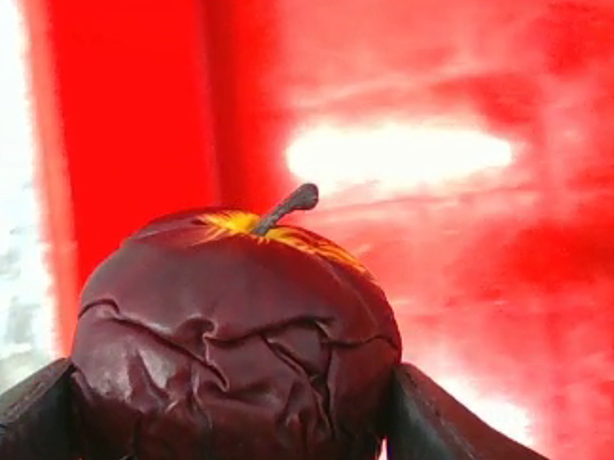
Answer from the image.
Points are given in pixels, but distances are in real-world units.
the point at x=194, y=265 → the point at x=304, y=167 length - 16 centimeters.
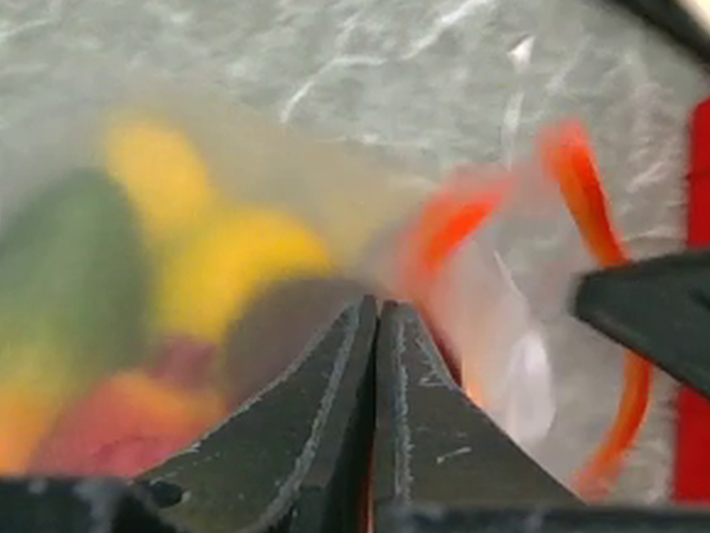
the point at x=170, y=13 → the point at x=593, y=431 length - 31 centimeters.
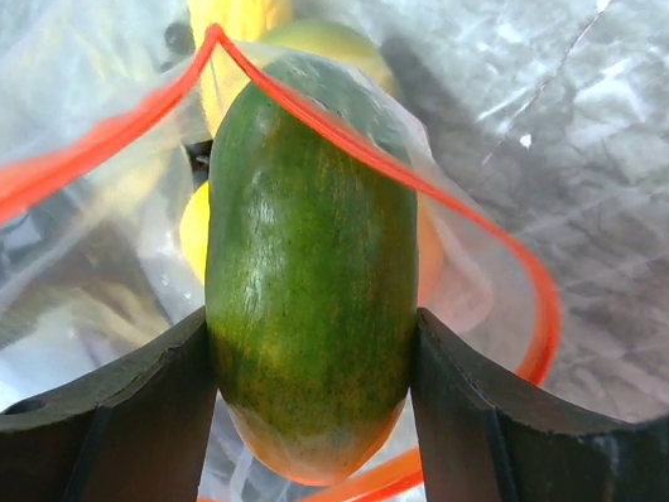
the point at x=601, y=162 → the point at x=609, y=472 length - 18 centimeters.
